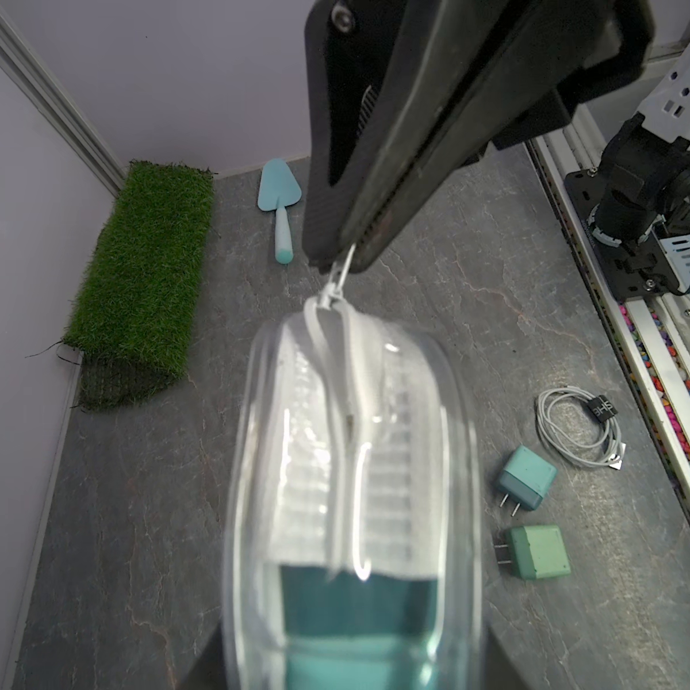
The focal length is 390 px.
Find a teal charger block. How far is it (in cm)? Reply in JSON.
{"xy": [526, 478], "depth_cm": 37.9}
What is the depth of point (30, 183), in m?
0.56
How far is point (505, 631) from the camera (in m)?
0.36
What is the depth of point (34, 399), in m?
0.51
